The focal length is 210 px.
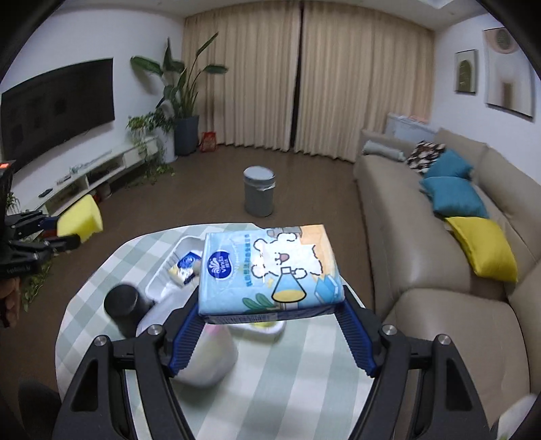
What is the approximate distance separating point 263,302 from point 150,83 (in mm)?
2977

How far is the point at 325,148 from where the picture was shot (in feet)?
8.367

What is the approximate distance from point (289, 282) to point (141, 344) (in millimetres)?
73

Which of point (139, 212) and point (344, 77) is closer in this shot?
point (139, 212)

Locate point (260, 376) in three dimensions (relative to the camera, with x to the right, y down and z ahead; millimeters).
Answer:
(-17, 221, 271)

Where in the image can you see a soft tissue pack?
(268, 271)

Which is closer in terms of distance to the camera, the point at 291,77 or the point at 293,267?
the point at 293,267

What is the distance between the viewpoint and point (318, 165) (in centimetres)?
233.3

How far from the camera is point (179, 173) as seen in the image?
2.030 meters

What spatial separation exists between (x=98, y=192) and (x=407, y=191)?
2.564 m

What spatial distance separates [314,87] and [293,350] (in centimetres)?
276.2

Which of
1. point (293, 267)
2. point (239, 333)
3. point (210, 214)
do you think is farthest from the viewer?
point (210, 214)

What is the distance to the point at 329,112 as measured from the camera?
224.5 centimetres

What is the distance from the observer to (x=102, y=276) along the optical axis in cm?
38.8

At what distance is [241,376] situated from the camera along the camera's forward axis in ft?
0.882

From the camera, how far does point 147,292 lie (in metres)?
0.343

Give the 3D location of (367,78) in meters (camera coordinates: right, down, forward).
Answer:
(1.192, -1.931, 1.804)

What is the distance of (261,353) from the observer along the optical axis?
0.303 meters
